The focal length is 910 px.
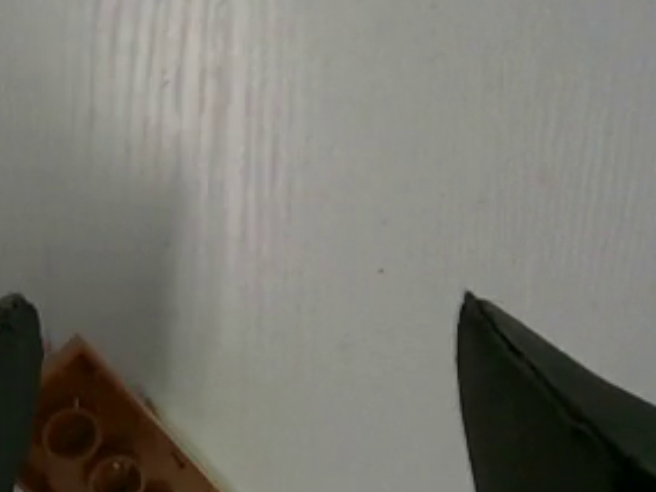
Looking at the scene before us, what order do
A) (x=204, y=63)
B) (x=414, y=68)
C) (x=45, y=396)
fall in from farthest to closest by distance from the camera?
(x=414, y=68)
(x=204, y=63)
(x=45, y=396)

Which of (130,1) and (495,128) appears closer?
(130,1)

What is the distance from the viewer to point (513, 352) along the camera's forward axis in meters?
0.12

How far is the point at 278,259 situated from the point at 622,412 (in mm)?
156

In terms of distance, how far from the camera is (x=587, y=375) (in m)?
0.11

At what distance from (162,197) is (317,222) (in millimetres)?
44

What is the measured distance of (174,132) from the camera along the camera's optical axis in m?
0.23

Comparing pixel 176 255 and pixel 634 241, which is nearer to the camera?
pixel 176 255

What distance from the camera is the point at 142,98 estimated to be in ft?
0.74

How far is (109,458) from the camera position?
0.21 m

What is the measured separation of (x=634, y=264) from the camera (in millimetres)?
292

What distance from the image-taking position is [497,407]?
0.12 m

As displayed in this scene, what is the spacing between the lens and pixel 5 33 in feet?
0.69

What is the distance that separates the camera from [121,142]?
0.23 meters

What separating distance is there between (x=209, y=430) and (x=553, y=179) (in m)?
0.13

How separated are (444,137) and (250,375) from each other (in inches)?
3.41

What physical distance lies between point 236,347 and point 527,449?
0.478 ft

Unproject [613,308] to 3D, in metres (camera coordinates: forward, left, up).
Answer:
(0.293, -0.090, -0.020)

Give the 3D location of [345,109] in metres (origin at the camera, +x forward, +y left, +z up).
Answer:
(0.247, -0.005, 0.037)

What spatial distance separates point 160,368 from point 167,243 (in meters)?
0.03

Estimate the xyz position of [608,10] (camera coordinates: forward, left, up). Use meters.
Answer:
(0.271, -0.083, 0.070)

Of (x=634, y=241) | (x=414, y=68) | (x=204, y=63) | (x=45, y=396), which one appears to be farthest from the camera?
(x=634, y=241)

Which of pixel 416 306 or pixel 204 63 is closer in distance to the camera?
pixel 204 63
